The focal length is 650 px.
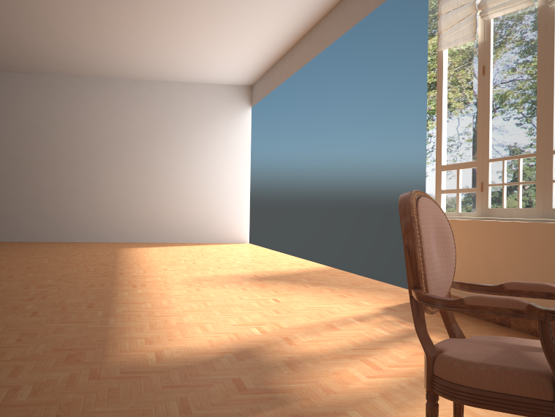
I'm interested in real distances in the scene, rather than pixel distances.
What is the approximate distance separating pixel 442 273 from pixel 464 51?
14.1ft

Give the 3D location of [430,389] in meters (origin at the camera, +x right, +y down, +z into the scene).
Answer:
(0.47, 0.55, 2.01)

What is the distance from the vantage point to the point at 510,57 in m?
5.24

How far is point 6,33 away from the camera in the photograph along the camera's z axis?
11662 millimetres

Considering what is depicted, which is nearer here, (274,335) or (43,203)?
(274,335)

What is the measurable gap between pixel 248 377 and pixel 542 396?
5.89 feet

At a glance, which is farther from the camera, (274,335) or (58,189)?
(58,189)

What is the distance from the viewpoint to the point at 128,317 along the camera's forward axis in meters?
5.03

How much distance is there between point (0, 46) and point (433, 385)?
12.8 metres

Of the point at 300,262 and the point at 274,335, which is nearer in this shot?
the point at 274,335

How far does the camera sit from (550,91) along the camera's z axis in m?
4.74

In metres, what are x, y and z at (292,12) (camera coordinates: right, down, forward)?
(0.23, -3.12, 10.32)

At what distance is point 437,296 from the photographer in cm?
194

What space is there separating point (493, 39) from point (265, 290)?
3.29 m

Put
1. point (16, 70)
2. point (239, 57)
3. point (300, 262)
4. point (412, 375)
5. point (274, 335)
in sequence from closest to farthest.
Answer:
point (412, 375) < point (274, 335) < point (300, 262) < point (239, 57) < point (16, 70)

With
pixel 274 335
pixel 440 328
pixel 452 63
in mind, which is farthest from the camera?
pixel 452 63

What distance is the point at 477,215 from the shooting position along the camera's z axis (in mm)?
5684

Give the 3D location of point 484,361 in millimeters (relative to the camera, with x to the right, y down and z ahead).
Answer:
(593, 437, 1886)

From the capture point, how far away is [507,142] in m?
5.27

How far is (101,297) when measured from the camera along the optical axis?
609cm

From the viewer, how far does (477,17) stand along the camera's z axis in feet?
18.8

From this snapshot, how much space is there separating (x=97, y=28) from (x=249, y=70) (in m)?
4.17

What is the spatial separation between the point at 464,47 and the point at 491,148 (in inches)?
41.8
